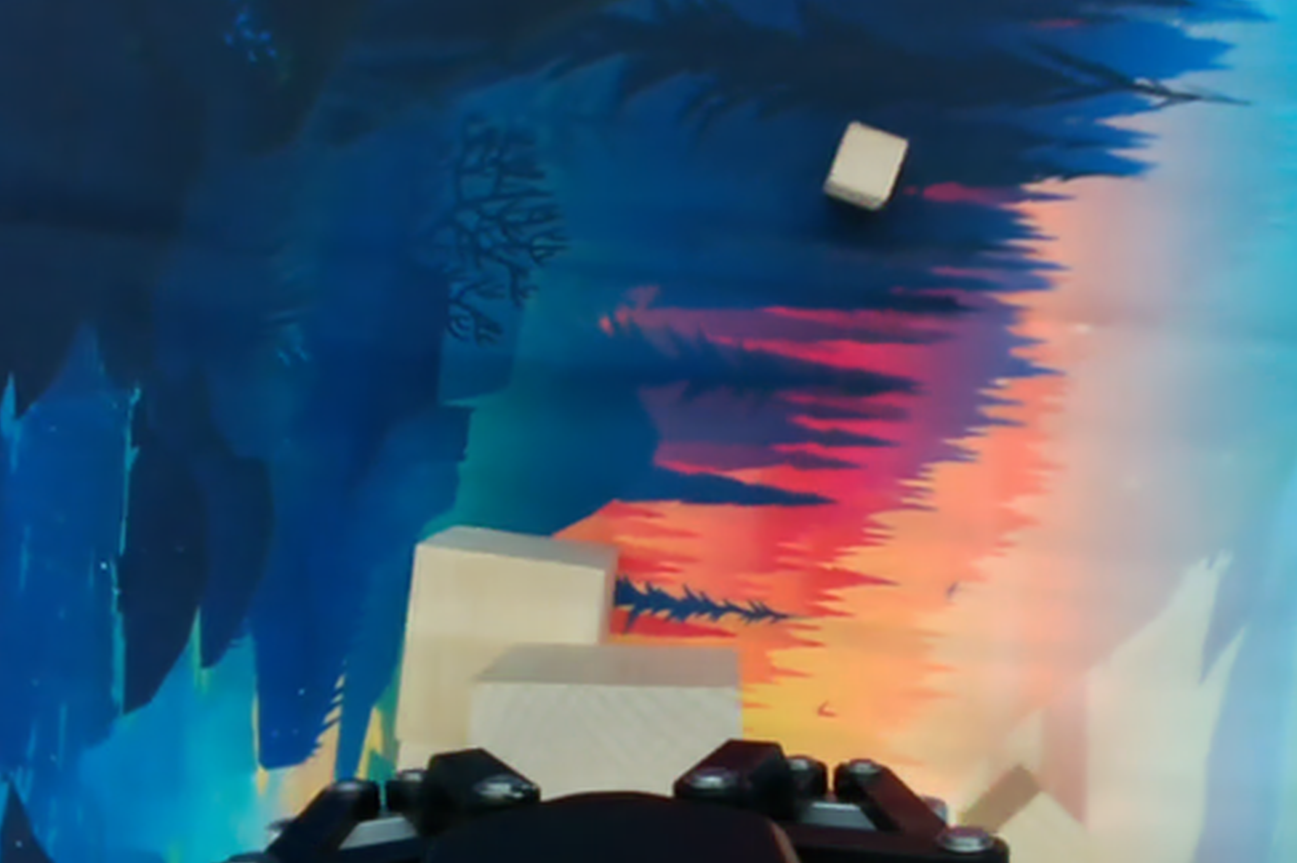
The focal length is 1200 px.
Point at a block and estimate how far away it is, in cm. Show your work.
Pixel: (874, 150)
Opposite edges: (852, 205), (879, 132)
Span in pixels = √((879 − 852)² + (205 − 132)²) = 78 px
True span ≈ 2.4 cm
Depth = focal length × true span / span in pixels = 1200 × 2.4 / 78 = 36.9 cm
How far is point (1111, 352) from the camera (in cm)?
41.2
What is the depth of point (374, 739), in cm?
43.4
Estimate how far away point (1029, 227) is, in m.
0.41
